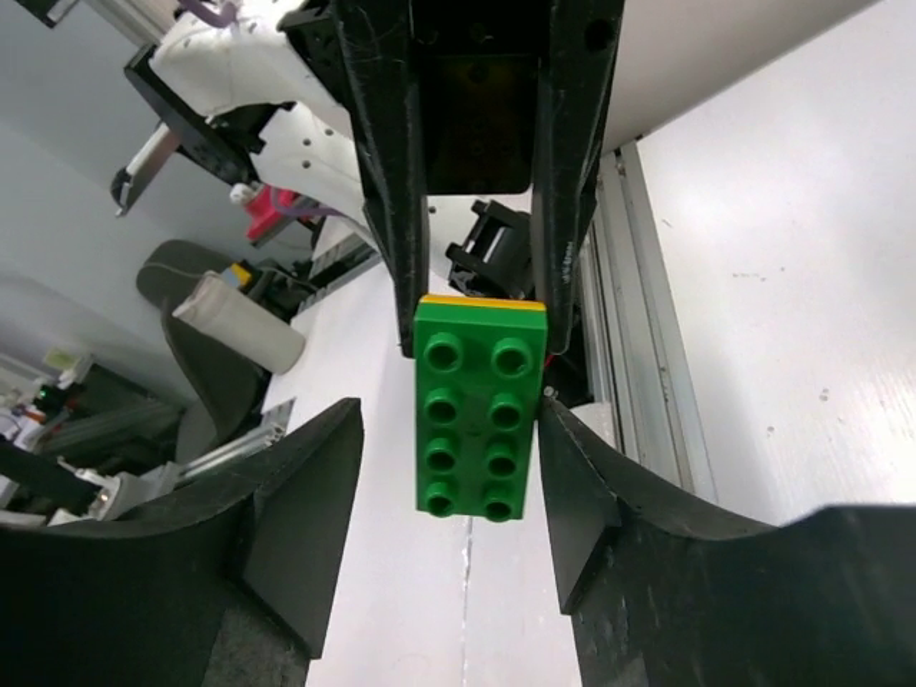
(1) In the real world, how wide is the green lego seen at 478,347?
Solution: I'd put it at 0.03 meters.
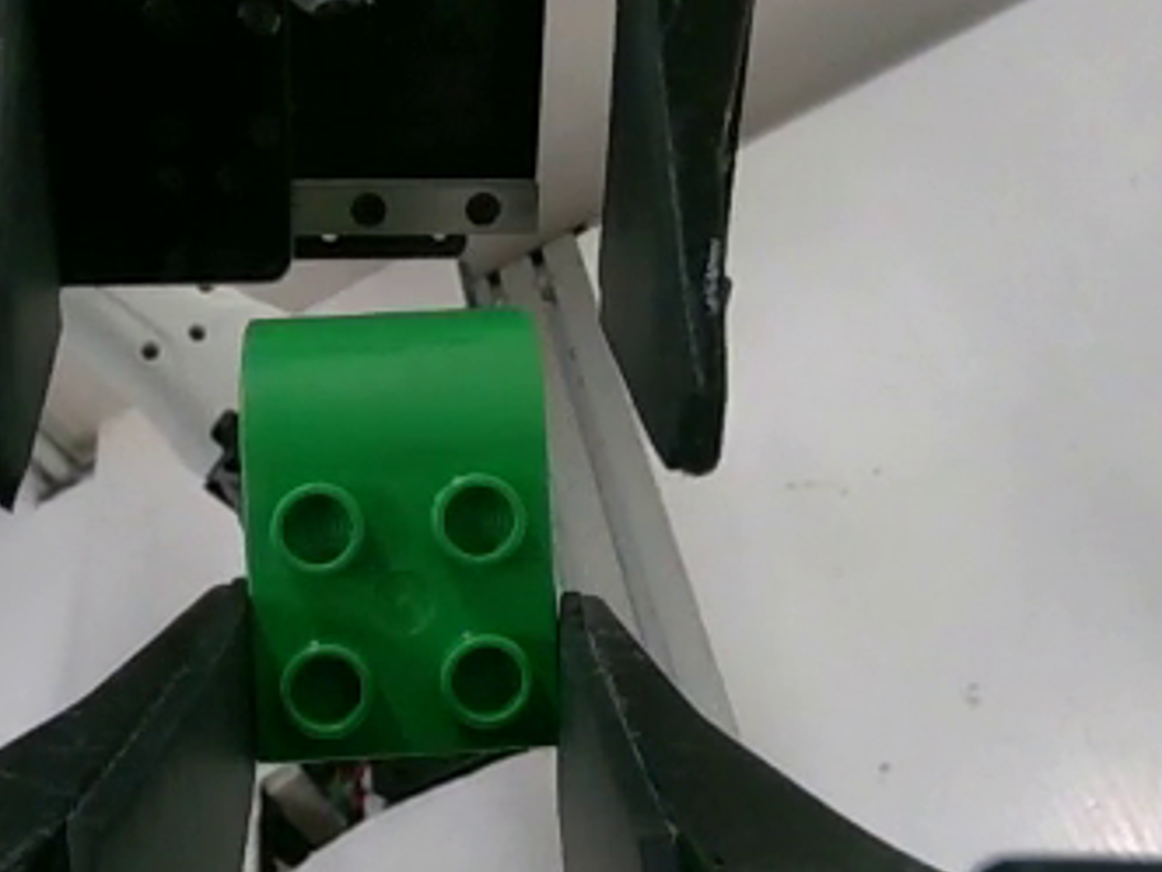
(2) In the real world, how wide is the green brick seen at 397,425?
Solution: I'd put it at 0.03 meters.
